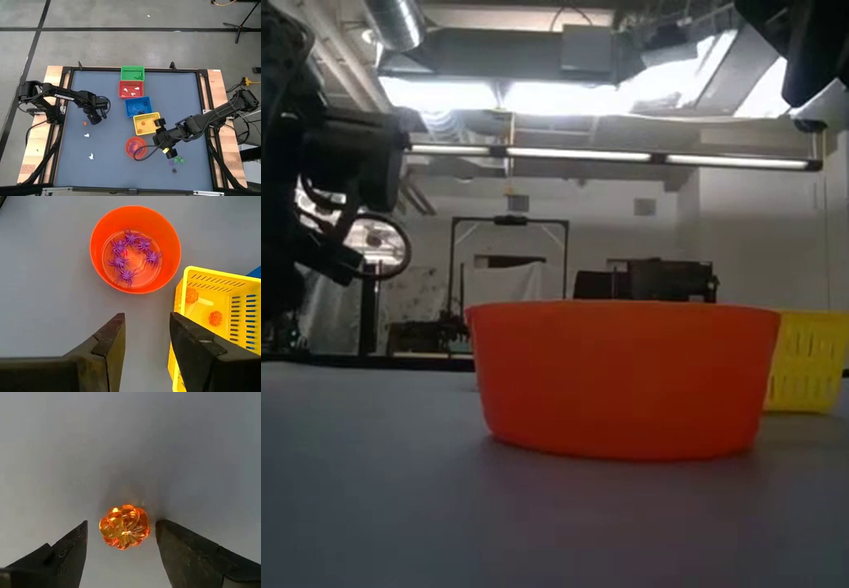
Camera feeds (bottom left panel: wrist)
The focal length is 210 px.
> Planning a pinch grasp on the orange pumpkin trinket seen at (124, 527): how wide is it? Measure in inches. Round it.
1 inch
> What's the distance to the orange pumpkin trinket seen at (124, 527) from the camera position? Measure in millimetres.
103 millimetres
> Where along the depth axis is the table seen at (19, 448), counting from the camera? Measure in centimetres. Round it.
11 centimetres
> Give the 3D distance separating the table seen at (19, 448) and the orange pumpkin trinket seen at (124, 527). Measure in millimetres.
69 millimetres
